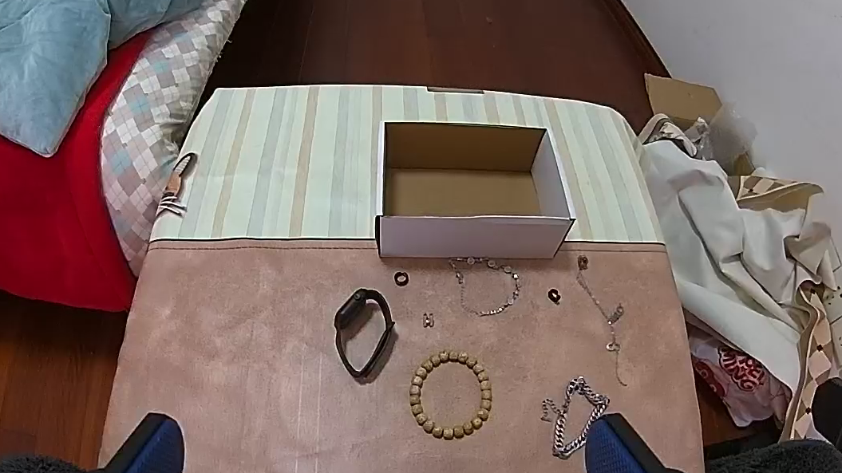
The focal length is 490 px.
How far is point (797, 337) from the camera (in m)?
0.666
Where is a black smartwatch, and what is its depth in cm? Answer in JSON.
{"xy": [353, 305], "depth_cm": 44.4}
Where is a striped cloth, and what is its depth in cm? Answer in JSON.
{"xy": [287, 162], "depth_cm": 55.0}
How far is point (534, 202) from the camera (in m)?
0.518
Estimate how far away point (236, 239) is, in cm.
49.7
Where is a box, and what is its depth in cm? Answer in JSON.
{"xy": [464, 191], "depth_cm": 52.5}
